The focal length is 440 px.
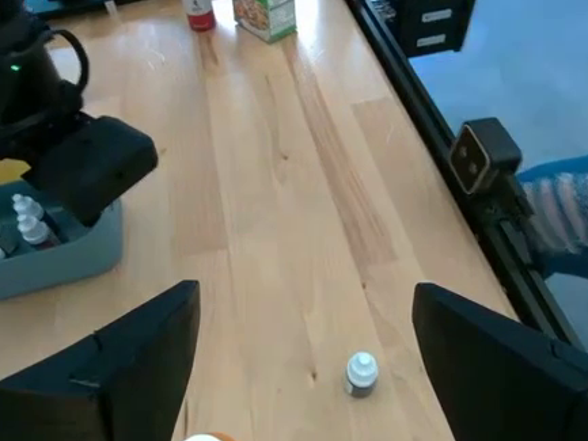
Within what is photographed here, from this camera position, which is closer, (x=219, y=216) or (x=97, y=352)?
(x=97, y=352)

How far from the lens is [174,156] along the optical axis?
0.42 m

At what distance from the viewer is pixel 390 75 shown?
1.569ft

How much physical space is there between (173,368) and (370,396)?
0.23 m

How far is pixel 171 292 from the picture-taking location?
0.10m

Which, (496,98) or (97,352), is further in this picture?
(496,98)

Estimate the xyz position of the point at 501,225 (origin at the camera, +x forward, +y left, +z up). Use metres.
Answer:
(0.349, -0.160, -0.004)

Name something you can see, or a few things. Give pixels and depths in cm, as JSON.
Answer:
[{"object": "loose white-capped bottle", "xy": [363, 373], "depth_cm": 25.4}]

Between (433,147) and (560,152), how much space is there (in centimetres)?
131.9

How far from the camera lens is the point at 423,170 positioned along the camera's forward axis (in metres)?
0.39

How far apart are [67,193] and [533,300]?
0.31m

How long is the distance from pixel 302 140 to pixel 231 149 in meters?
0.07

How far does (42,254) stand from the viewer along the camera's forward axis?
293mm

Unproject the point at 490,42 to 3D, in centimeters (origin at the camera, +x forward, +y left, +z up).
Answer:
(186.8, -81.1, 73.6)

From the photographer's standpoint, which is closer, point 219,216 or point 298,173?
point 219,216

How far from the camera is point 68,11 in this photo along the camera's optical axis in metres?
0.58

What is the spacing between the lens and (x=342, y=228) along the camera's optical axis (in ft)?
1.18

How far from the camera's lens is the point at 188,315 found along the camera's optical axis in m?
0.09
